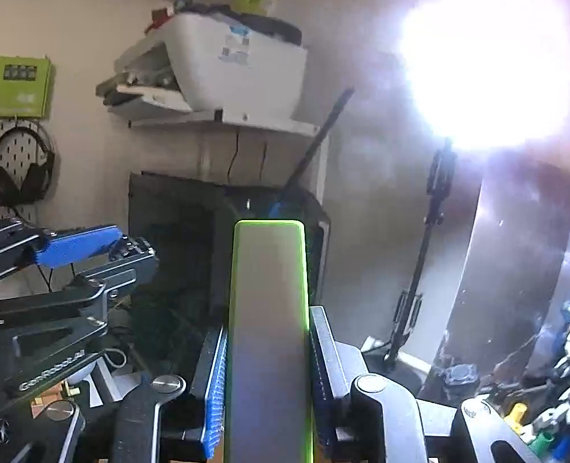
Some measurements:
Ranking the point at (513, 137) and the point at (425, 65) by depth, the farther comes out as the point at (425, 65).
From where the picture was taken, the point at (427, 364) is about 53.9 cm away.
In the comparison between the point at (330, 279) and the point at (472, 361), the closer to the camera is the point at (472, 361).
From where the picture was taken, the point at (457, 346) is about 41.0 cm away.
